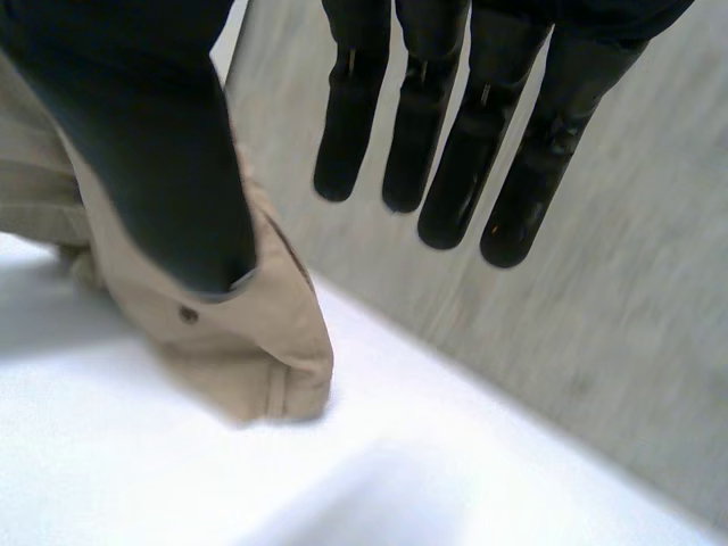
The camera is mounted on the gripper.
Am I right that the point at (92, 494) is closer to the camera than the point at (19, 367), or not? Yes
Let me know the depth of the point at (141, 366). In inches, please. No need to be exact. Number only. 15
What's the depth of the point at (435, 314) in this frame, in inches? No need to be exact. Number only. 27
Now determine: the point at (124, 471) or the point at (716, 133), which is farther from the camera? point at (716, 133)
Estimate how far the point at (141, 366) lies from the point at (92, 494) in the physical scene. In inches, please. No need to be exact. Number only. 5
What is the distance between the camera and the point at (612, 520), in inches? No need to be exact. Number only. 18
